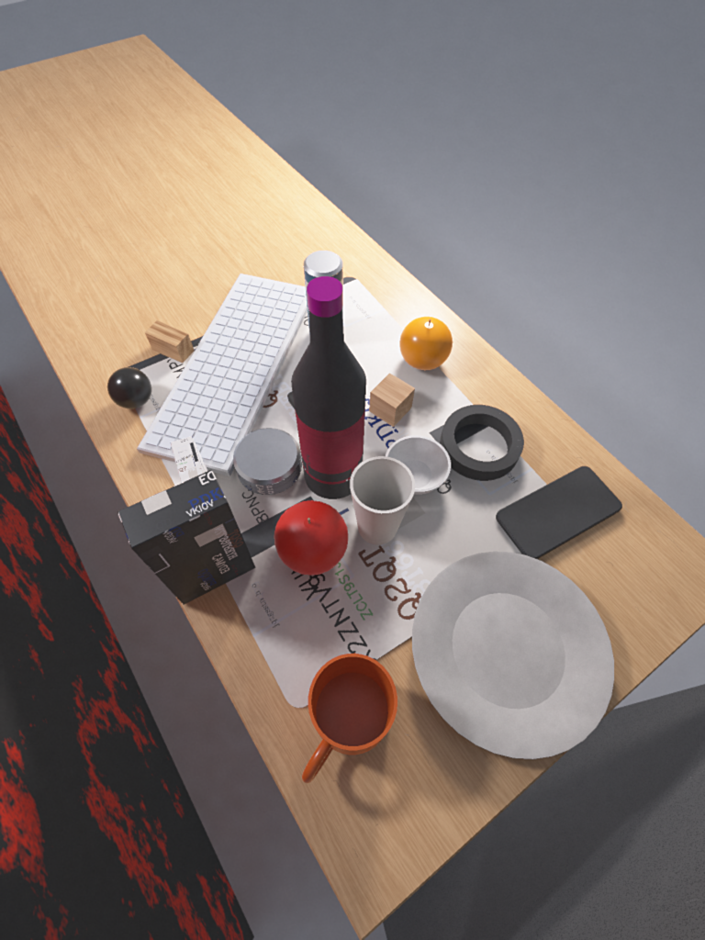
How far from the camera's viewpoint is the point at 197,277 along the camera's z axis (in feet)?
2.907

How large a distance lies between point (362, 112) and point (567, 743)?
308.8 centimetres

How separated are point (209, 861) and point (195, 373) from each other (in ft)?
3.269

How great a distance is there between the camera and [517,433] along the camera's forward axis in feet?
2.285

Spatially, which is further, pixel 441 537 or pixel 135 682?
pixel 135 682

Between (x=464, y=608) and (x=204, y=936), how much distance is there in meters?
0.741

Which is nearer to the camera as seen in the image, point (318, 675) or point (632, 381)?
point (318, 675)

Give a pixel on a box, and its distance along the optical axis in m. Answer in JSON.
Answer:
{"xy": [188, 537], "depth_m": 0.490}

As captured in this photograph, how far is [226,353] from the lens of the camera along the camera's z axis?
77.3 centimetres

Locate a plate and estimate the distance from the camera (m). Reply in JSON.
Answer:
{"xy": [512, 654], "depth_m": 0.572}

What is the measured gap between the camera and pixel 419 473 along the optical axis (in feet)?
2.256

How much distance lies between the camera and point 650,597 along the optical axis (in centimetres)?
61.3

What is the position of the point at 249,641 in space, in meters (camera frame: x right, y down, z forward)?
(-0.114, 0.189, 0.584)

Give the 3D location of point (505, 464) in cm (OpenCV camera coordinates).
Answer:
(19.5, -0.6, 67.2)

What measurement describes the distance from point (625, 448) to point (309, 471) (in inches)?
55.62

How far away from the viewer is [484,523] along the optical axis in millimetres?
656

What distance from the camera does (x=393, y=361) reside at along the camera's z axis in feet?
2.596

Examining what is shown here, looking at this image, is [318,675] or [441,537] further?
[441,537]

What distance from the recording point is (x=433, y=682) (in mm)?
547
